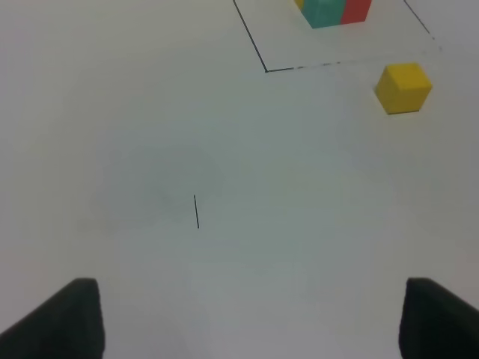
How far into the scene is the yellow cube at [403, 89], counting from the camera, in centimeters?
48.0 cm

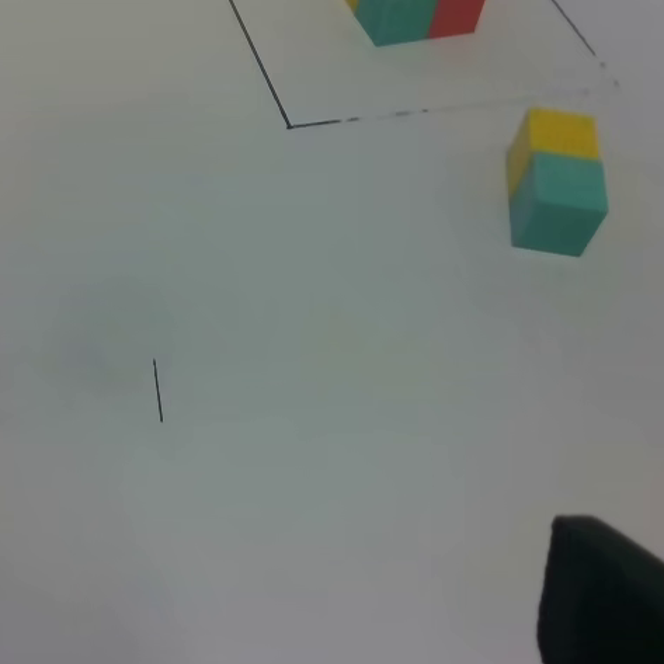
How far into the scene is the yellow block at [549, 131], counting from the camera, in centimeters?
49.4 cm

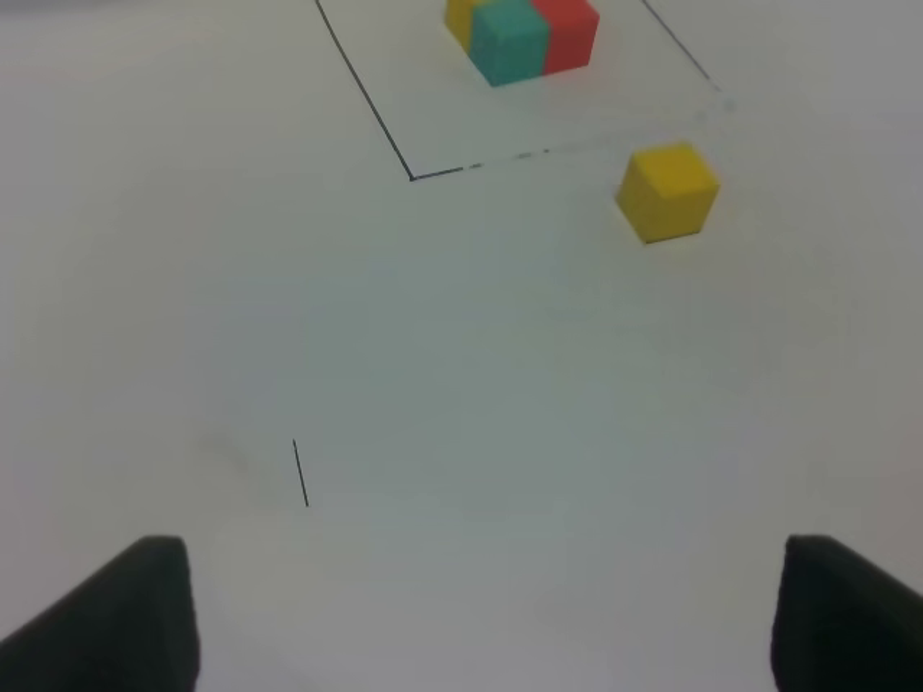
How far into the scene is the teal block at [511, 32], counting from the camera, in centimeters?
57.3 cm

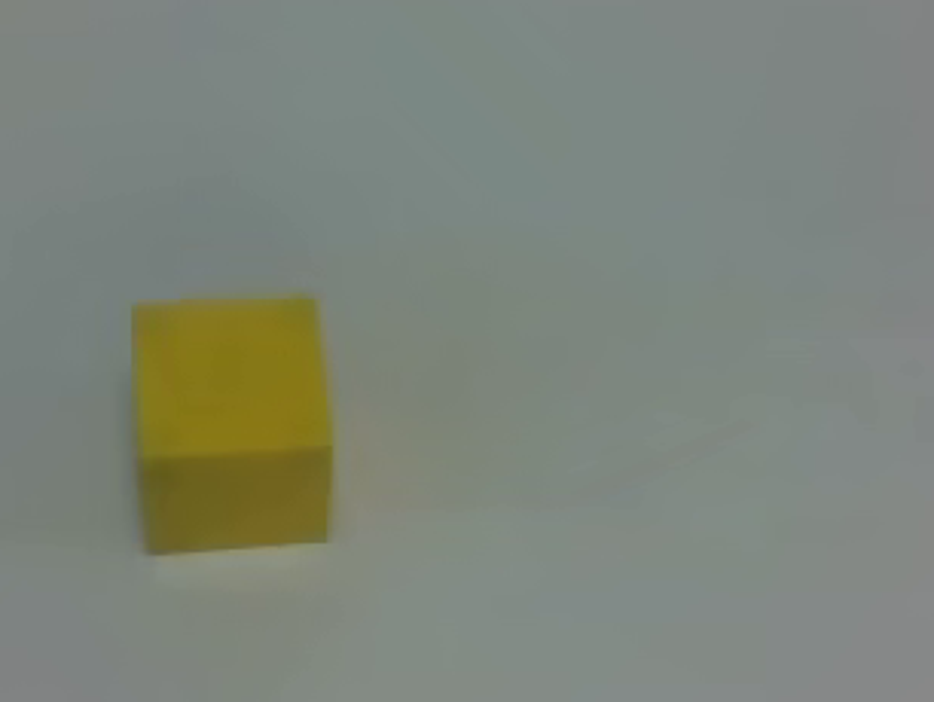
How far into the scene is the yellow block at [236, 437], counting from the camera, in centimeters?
37.7 cm

